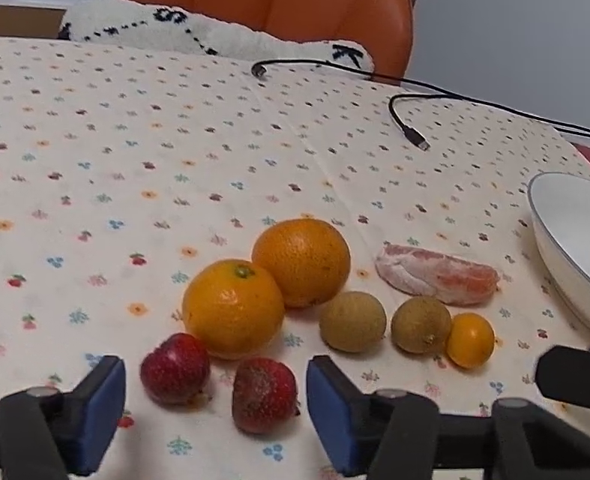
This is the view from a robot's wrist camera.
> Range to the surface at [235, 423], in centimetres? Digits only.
18.8
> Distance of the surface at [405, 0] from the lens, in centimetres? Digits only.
82.9
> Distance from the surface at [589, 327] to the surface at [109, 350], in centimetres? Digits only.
27.0
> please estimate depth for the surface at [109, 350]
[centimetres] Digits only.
20.1
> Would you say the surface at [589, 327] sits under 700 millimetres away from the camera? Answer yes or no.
yes
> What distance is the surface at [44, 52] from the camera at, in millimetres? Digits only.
430
